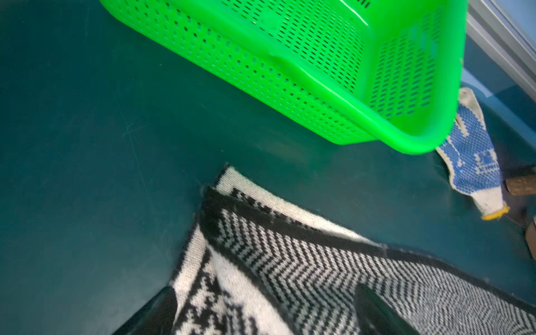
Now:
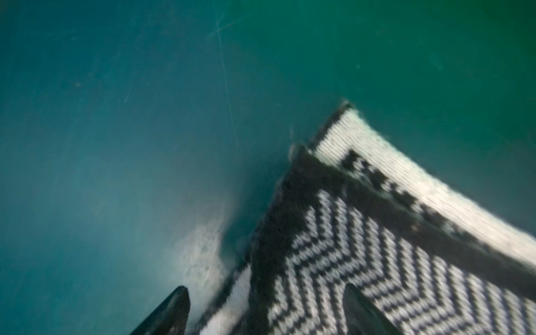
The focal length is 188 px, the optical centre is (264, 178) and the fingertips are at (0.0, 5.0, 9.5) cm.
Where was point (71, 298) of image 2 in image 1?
out of view
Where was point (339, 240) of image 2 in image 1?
[237, 237]
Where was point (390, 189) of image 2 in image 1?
[258, 206]
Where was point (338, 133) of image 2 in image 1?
[225, 179]
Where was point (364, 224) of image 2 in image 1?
[248, 225]
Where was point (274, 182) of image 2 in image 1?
[196, 207]
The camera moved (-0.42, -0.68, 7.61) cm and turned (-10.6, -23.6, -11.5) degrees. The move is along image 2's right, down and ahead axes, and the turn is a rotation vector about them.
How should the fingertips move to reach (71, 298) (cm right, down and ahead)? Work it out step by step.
In image 1: out of view, so can't triangulate
Estimated depth ≈ 13.3 cm
Right of the camera ≈ -13.9 cm
Down from the camera ≈ 8.0 cm
From the fingertips = (right, down, depth) - fingertips = (-13.9, 8.0, 13.3) - (0.0, 5.0, 9.5) = (-13.9, 3.0, 3.8) cm
Between the fingers? no
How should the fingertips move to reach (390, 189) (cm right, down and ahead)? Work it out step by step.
In image 1: (258, 206)
Lens distortion: small
Corrected for the turn = (258, 206) rotated by (10.6, 23.6, 11.5) degrees = (336, 178)
Shift in x = 336 - 390 = -54 px
Pixels from centre = 336 - 264 = 72 px
Depth = (focal length * move right - pixels from centre * move ahead) / shift = (188 * (-0.42) - 72 * 7.61) / (-54) = (-78.96 - 547.92) / (-54) = -626.88 / (-54) = 11.6 cm
Right of the camera = (x - centre x) * depth / focal length = (390 - 264) * 11.6 / 188 = 7.8 cm
Down from the camera = (y - centre y) * depth / focal length = (189 - 178) * 11.6 / 188 = 0.7 cm
From the fingertips = (right, down, depth) - fingertips = (7.8, 0.7, 11.6) - (0.0, 5.0, 9.5) = (7.8, -4.3, 2.1) cm
Between the fingers? no
